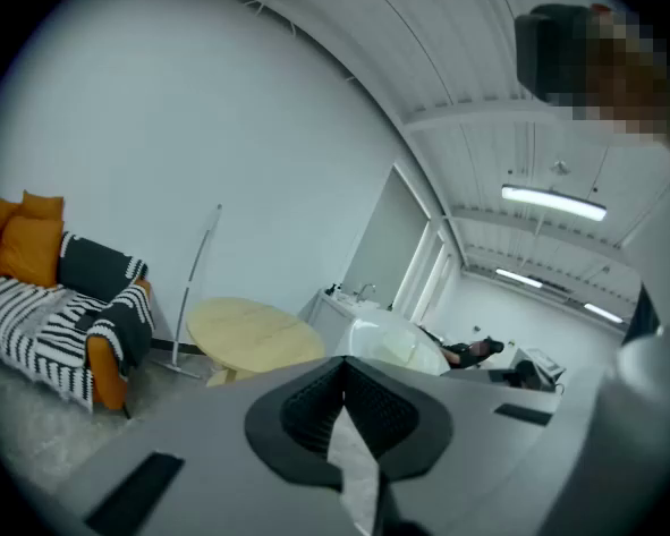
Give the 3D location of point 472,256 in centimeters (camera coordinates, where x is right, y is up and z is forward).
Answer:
(321.3, 29.3, 334.3)

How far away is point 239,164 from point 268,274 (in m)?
0.794

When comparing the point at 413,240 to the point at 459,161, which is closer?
the point at 459,161

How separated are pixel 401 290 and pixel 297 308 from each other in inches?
73.07

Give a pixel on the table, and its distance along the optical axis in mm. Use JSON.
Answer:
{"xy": [255, 331], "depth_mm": 634}

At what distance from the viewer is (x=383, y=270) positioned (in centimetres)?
220.2

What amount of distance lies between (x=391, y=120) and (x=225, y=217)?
180.9 cm

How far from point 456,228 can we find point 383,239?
192.2 centimetres

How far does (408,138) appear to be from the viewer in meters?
1.540

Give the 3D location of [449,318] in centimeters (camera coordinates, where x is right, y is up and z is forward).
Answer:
(301.6, -134.1, 386.6)

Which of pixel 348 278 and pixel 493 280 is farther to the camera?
pixel 493 280

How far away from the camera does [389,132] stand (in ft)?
5.147

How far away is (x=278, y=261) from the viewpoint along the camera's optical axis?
50.90 inches

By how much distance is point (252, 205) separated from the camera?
1.070 m

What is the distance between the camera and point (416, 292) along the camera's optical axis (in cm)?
295.6

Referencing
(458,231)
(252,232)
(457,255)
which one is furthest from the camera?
(457,255)

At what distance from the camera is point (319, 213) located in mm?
1387

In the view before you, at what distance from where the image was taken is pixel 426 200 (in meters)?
2.298
